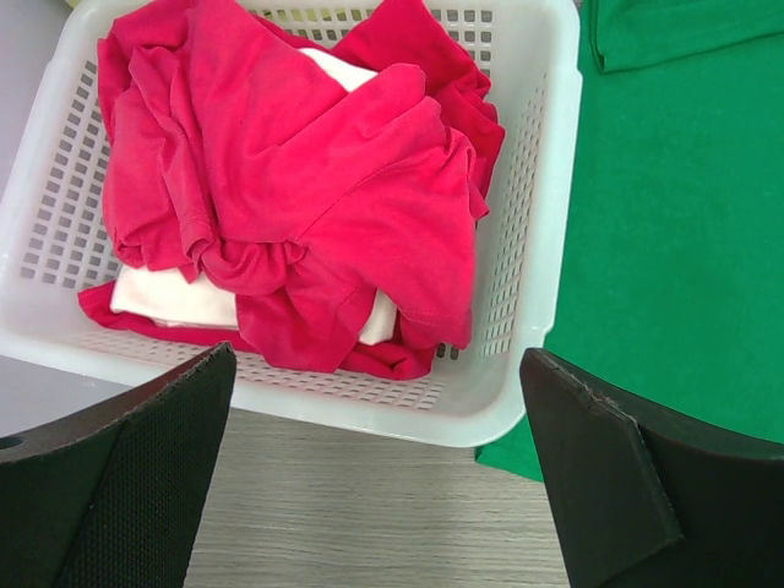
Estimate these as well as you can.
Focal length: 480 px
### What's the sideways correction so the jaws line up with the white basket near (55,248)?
left: 9.2 inches

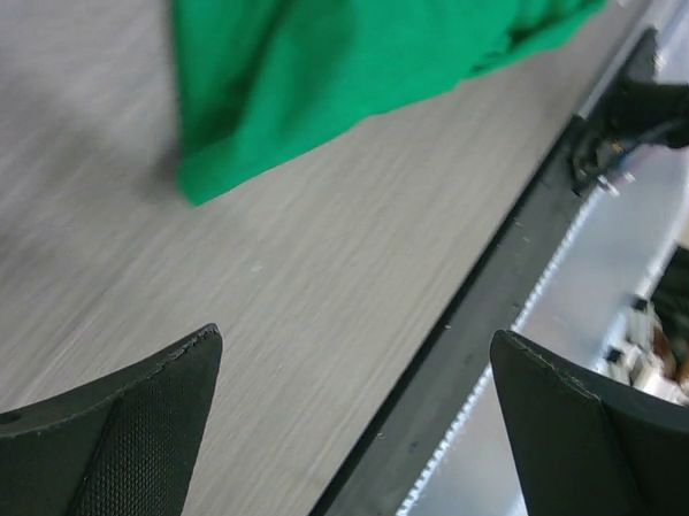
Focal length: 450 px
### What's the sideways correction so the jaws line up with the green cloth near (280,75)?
left: 1.3 inches

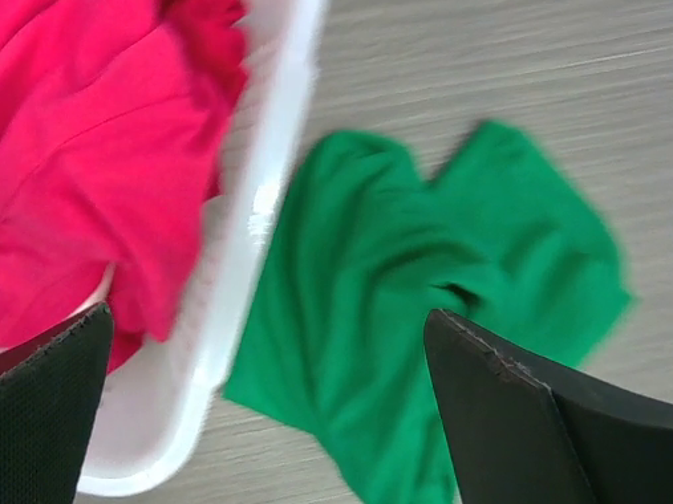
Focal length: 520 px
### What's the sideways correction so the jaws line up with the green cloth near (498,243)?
right: 5.3 inches

